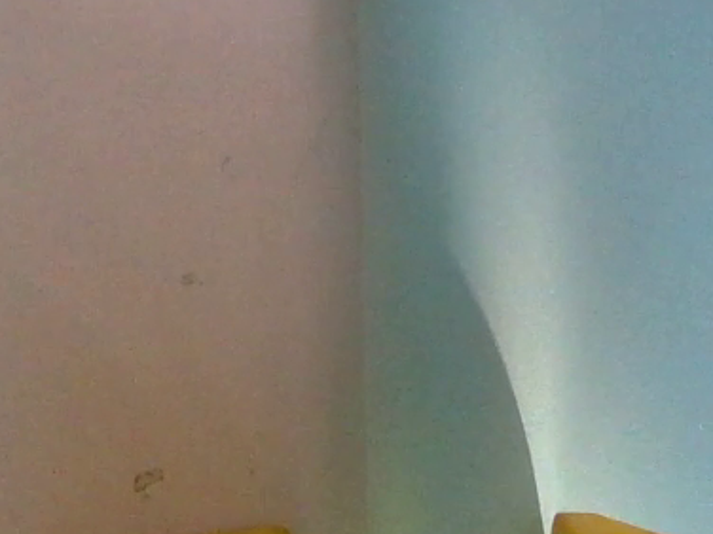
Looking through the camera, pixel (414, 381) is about 3 in away.
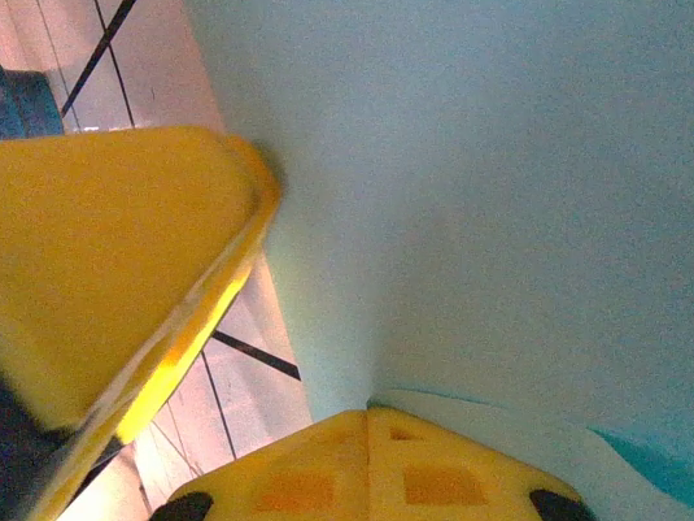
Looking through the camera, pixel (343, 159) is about 3 in away.
